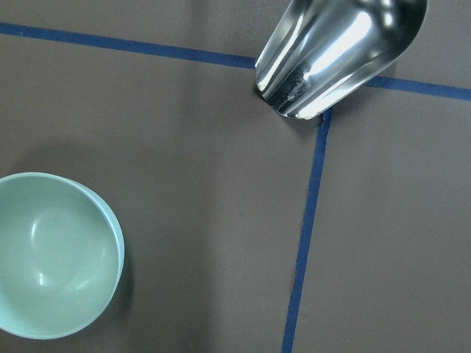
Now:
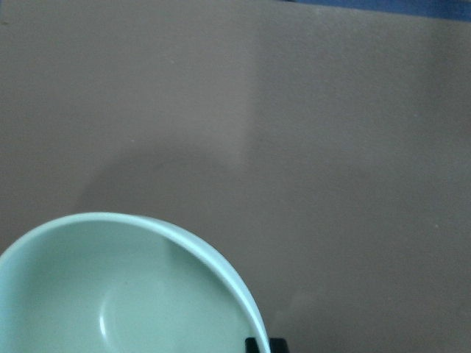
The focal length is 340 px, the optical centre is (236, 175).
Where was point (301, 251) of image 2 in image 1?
[114, 195]
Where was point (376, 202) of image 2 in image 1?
[154, 164]
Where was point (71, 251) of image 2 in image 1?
out of view
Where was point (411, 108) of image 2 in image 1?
[169, 108]
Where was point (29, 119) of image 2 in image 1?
out of view
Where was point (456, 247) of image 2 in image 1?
[198, 187]
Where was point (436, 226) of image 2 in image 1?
[187, 175]
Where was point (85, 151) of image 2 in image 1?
out of view
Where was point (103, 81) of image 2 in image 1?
out of view
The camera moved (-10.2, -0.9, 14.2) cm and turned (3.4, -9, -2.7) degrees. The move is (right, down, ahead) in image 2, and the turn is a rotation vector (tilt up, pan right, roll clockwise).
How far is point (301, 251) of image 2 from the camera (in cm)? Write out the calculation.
In image 1: (114, 195)
Lens distortion: small
Corrected for the turn = (114, 195) rotated by (-3.4, 9, 2.7) degrees = (170, 210)
Parallax in x = 170 - 301 = -131 px
Pixels from centre = 170 - 236 = -66 px
Depth = (focal length * move right - pixels from centre * move ahead) / parallax = (340 * (-10.2) - (-66) * 14.2) / (-131) = (-3468 - (-937.2)) / (-131) = -2530.8 / (-131) = 19.3 cm
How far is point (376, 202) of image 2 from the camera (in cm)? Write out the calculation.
In image 1: (154, 164)
Lens distortion: small
Corrected for the turn = (154, 164) rotated by (-3.4, 9, 2.7) degrees = (209, 182)
Parallax in x = 209 - 376 = -167 px
Pixels from centre = 209 - 236 = -27 px
Depth = (focal length * move right - pixels from centre * move ahead) / parallax = (340 * (-10.2) - (-27) * 14.2) / (-167) = (-3468 - (-383.4)) / (-167) = -3084.6 / (-167) = 18.5 cm
